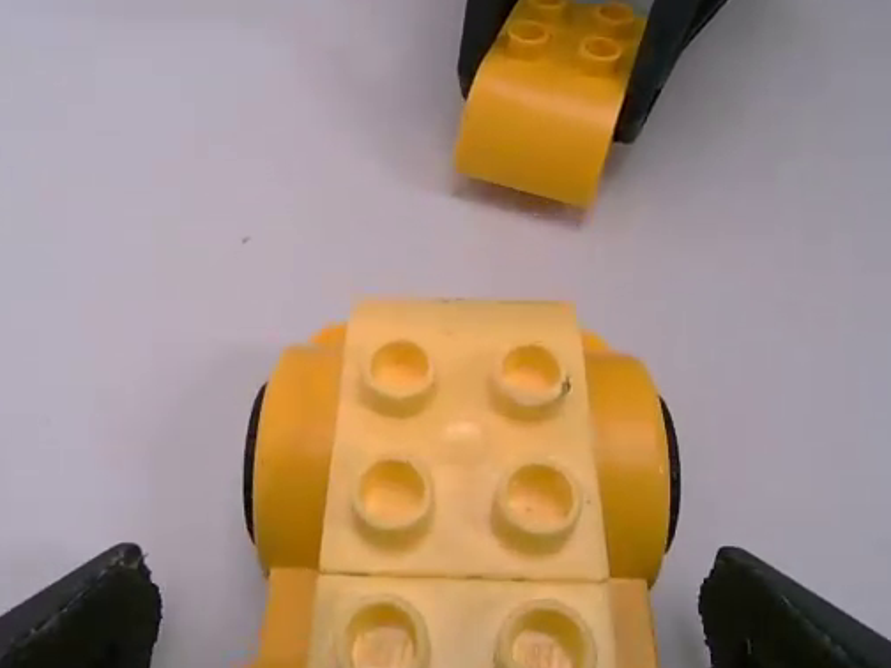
(1) what move, relative to the hand itself, reaches the small yellow block at (550, 82)
(in cm)
Solution: Right by 2.7 cm, up by 5.6 cm, forward by 8.7 cm.
